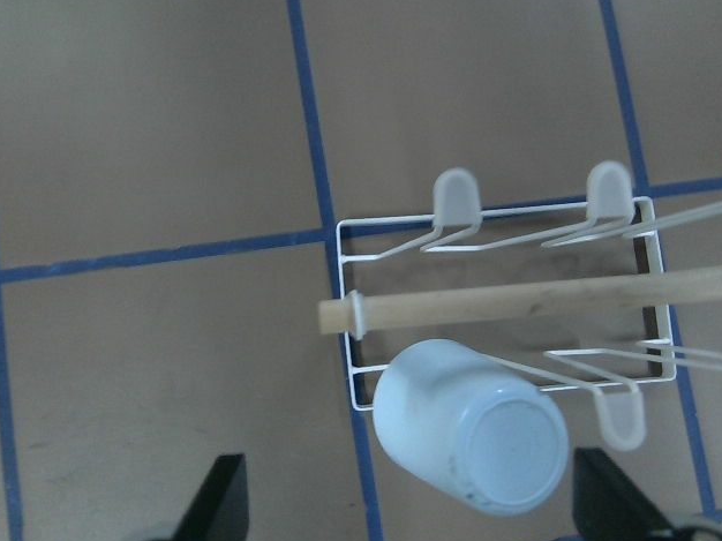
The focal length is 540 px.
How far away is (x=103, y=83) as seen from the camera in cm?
38.9

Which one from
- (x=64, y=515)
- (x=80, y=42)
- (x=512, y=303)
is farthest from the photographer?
(x=80, y=42)

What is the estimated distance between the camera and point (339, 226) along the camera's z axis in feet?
1.26

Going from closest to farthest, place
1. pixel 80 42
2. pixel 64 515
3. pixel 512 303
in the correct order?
pixel 512 303 < pixel 64 515 < pixel 80 42

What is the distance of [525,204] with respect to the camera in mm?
391

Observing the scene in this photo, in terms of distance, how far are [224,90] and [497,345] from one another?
270mm

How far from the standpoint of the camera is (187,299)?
377 millimetres

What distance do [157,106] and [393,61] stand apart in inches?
6.91

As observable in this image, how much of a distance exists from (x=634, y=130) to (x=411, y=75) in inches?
6.80

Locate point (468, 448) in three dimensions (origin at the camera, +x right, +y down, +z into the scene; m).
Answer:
(0.042, 0.069, 0.208)

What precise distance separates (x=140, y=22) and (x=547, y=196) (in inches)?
12.80

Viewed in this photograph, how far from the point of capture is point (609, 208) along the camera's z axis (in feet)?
0.74

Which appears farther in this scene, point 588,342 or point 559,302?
point 588,342

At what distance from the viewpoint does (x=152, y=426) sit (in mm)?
369

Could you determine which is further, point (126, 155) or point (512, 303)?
point (126, 155)

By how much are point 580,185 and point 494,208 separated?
0.07 m

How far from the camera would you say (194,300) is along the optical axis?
1.238ft

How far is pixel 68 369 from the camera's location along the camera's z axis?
1.215 feet

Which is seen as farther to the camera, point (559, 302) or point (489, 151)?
point (489, 151)

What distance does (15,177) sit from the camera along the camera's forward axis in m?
0.38

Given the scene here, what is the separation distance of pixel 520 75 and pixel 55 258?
0.36 metres

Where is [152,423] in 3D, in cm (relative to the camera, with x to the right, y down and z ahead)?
(-14.3, 10.5, 36.9)

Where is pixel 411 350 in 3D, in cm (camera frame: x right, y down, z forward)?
(2.8, 4.5, 30.2)
